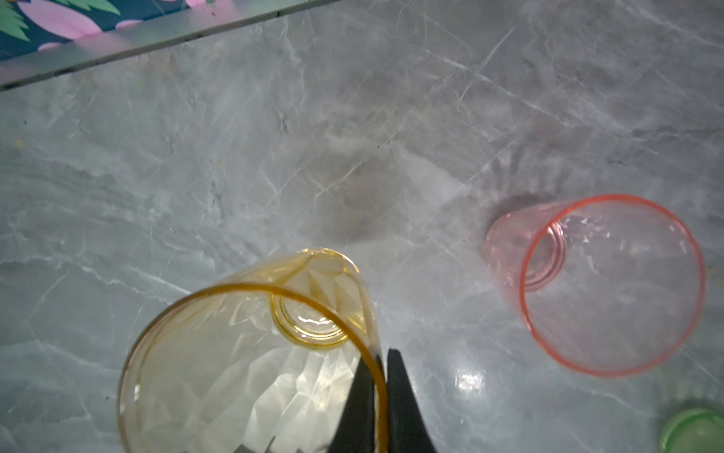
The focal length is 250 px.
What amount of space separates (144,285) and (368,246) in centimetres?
21.6

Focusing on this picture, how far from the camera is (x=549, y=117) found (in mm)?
203

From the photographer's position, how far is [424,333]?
0.732ft

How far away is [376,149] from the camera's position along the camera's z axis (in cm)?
21.5

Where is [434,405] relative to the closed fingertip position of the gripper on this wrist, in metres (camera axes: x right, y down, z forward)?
(0.051, 0.106, 0.132)

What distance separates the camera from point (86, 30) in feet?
0.782

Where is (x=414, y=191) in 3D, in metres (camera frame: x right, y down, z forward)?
(0.031, -0.021, 0.215)

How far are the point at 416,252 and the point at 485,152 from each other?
96 millimetres

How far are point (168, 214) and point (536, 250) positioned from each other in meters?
0.326

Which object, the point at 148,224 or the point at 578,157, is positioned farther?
the point at 148,224

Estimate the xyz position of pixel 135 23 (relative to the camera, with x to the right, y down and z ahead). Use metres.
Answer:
(-0.230, -0.171, 0.239)

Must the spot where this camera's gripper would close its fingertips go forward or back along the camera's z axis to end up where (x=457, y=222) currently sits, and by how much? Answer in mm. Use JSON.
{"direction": "forward", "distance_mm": 120}

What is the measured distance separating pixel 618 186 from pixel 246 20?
348mm

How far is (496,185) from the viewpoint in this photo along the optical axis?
0.210 meters

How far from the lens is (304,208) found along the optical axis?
0.733 feet

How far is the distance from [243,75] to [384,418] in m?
0.253

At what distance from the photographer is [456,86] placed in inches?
8.14

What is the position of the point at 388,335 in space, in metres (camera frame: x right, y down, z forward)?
(0.010, 0.098, 0.226)

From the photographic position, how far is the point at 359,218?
220 mm

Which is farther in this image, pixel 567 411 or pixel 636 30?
pixel 567 411

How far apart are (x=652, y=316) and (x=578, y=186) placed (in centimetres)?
11.9

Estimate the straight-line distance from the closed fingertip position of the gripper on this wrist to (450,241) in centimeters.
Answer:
14.0

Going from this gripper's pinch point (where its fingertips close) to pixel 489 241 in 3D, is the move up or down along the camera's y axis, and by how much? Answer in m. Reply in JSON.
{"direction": "up", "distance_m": 0.033}

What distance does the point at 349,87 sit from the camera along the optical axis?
0.213 m
